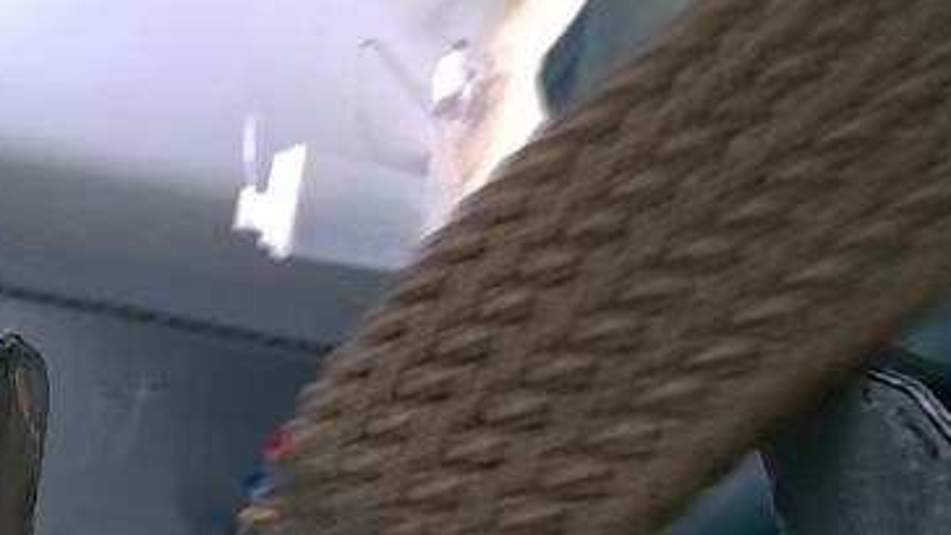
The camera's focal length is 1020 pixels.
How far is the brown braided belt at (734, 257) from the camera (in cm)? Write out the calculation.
Physical size ≈ 2.9 cm
Edges: (585, 99), (843, 373)
Size in pixels = sqrt((843 - 585)^2 + (373 - 99)^2) = 376 px
Distance from the camera = focal length * physical size / size in pixels = 1020 * 2.9 / 376 = 7.9 cm
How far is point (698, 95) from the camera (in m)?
0.076
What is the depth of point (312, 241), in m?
0.726
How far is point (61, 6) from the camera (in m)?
0.818
